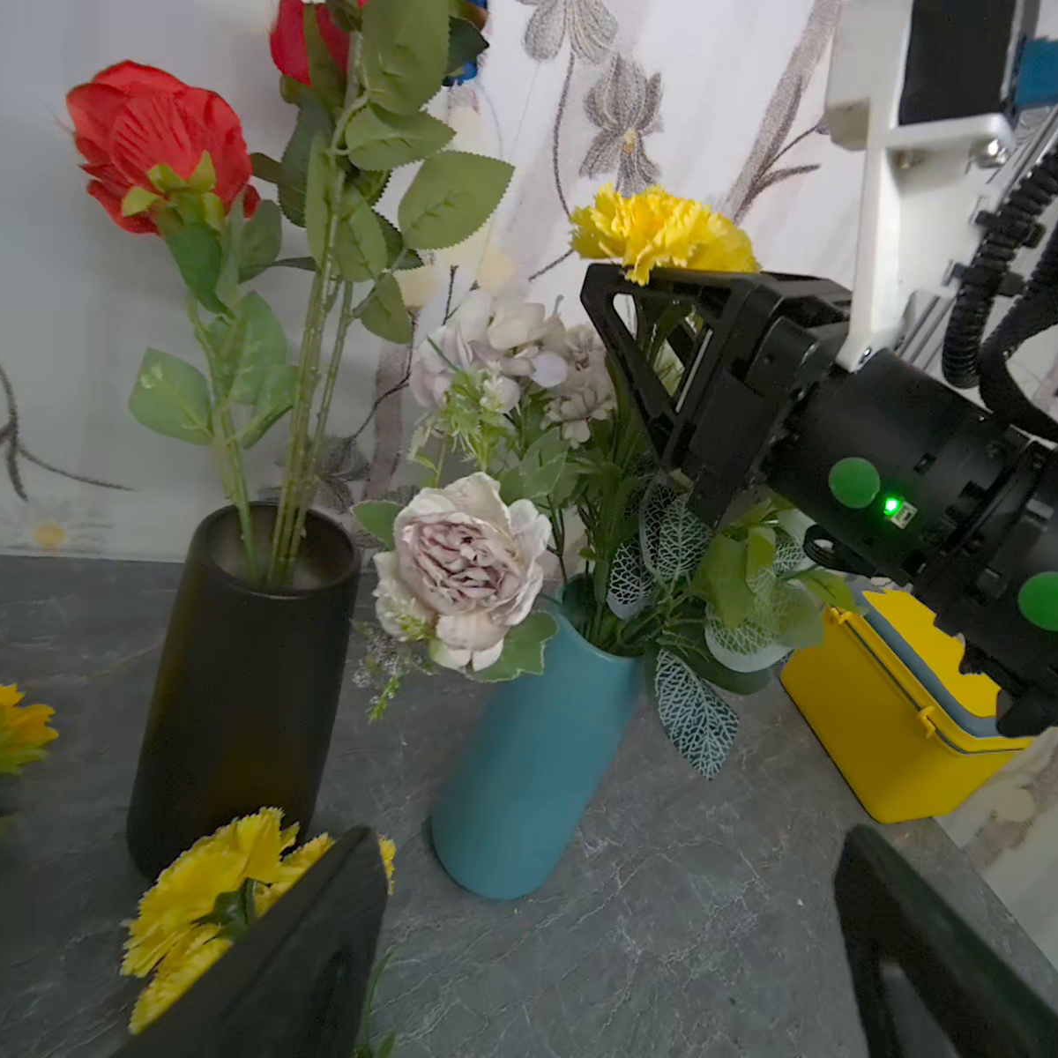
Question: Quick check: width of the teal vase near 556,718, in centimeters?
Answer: 8.2 centimeters

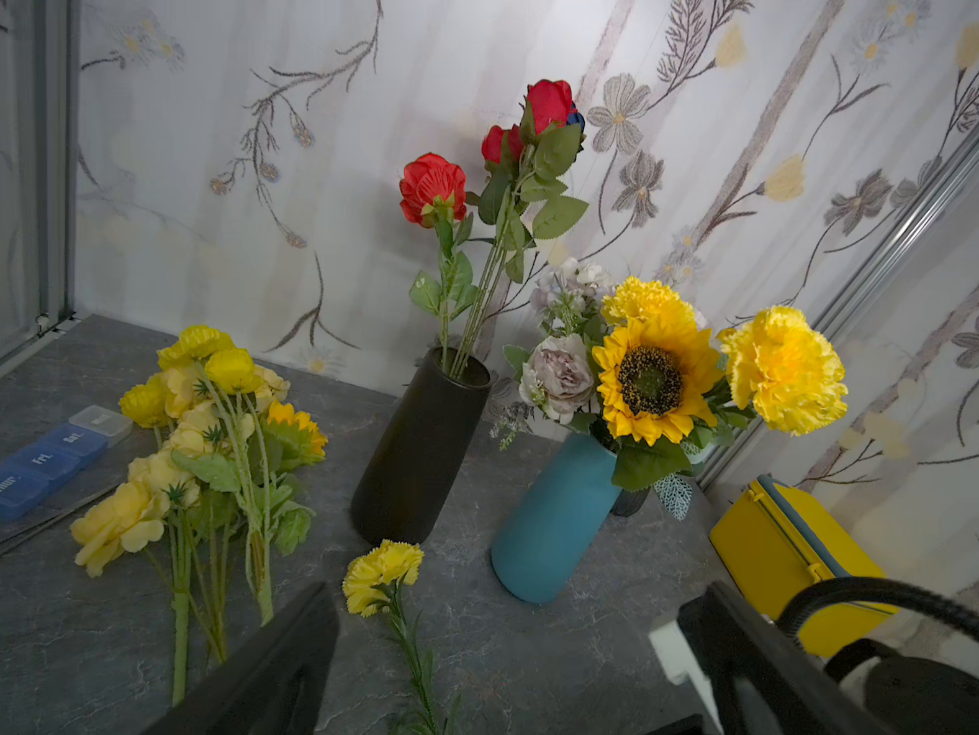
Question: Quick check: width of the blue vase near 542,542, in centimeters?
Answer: 8.3 centimeters

